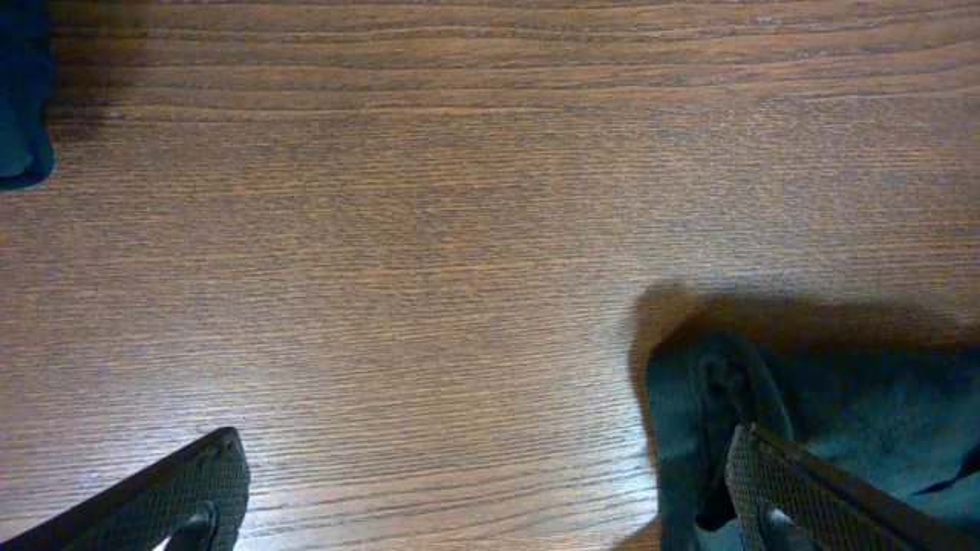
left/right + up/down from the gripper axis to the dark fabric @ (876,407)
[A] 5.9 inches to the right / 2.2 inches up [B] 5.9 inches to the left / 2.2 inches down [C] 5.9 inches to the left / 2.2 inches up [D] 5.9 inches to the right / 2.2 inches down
D
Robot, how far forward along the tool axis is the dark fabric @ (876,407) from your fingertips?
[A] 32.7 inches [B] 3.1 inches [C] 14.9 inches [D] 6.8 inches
B
